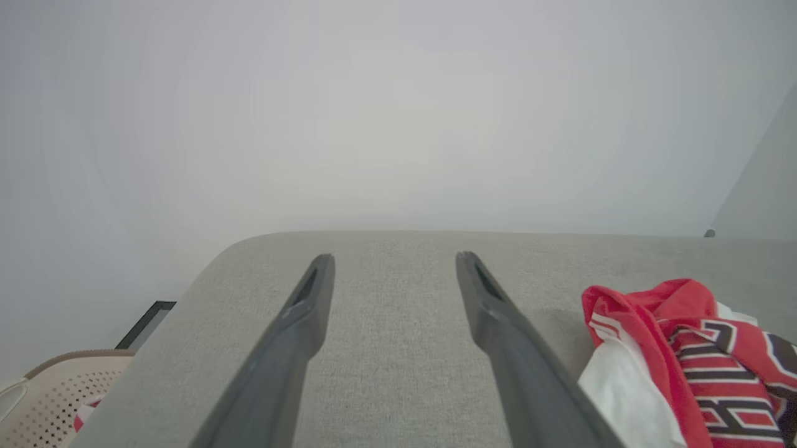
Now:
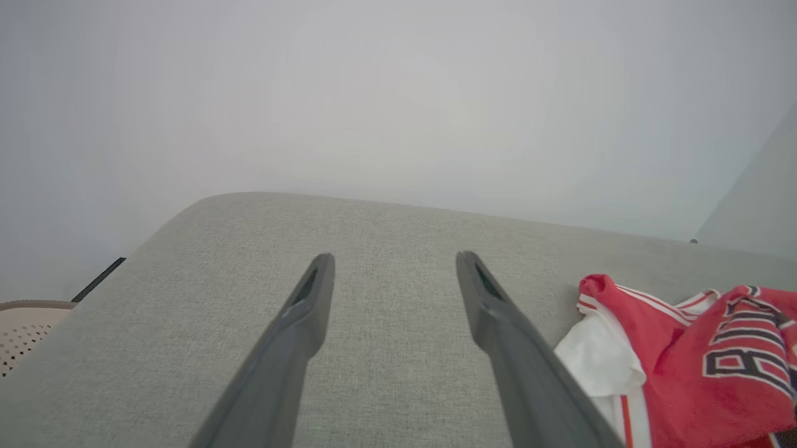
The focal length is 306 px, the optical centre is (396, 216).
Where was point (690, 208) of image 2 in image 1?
[702, 200]
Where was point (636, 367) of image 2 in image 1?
[644, 376]
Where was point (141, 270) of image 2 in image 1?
[188, 321]
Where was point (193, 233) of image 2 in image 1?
[228, 280]
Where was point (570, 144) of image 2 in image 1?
[570, 154]
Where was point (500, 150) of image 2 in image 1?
[503, 168]
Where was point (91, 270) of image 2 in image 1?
[133, 316]
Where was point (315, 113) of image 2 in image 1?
[326, 154]
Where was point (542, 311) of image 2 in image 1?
[554, 327]
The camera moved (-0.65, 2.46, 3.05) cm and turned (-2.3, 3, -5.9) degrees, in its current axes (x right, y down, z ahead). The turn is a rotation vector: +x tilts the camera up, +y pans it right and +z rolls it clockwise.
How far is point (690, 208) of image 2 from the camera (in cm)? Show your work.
Match in image 1: (702, 200)
Lens distortion: too large to triangulate
Estimated depth ≈ 63.4 cm
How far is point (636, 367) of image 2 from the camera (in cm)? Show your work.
Match in image 1: (644, 376)
Lens distortion: too large to triangulate
Estimated depth ≈ 21.7 cm
